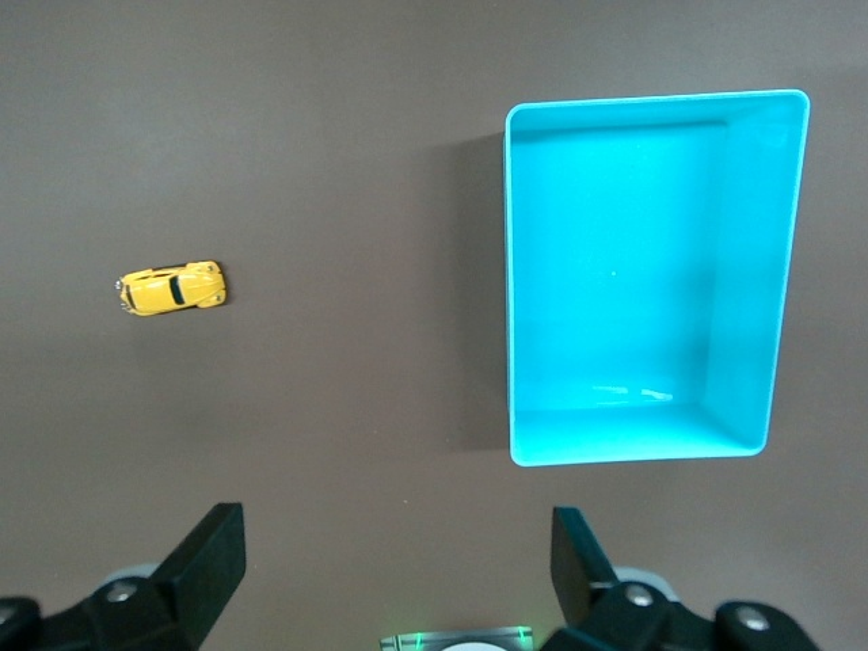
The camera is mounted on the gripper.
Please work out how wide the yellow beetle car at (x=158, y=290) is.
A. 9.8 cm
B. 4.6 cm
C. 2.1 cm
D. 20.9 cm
B
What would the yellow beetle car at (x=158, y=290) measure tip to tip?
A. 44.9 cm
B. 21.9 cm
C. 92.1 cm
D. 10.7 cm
D
